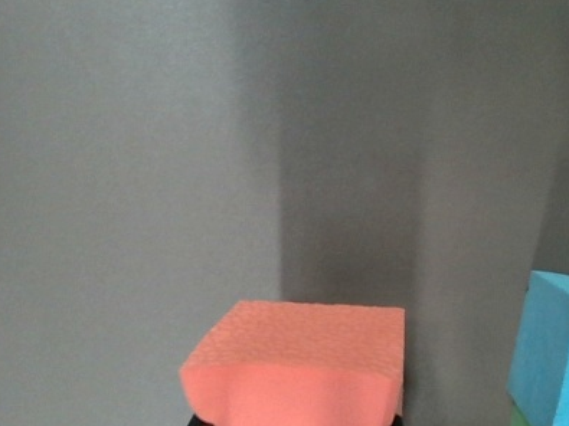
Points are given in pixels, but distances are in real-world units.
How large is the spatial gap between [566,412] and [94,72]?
233 millimetres

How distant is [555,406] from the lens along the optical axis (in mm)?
188

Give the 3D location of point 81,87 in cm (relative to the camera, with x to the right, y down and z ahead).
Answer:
(-8.7, -5.4, 25.3)

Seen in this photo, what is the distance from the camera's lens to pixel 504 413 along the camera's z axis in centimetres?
24.9

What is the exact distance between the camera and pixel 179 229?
25.5 cm

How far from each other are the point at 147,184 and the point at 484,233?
0.152m

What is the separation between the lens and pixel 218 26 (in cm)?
24.5

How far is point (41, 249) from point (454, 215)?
18.7 cm

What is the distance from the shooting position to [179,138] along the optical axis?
0.251 m

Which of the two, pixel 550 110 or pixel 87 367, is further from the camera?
pixel 87 367

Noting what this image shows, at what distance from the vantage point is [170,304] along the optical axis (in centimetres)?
25.9

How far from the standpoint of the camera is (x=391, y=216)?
246 mm

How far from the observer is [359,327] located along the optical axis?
16.9 cm

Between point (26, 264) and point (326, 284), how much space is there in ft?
0.448

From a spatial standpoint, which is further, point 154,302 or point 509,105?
point 154,302

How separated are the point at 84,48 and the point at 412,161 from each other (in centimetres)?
15.0

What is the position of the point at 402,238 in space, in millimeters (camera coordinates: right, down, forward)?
(53, 11, 247)

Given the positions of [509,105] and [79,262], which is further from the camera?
[79,262]

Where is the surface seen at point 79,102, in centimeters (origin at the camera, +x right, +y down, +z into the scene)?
(-8.8, -4.7, 25.4)

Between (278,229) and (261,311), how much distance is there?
69 mm

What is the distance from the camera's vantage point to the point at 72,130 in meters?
0.255
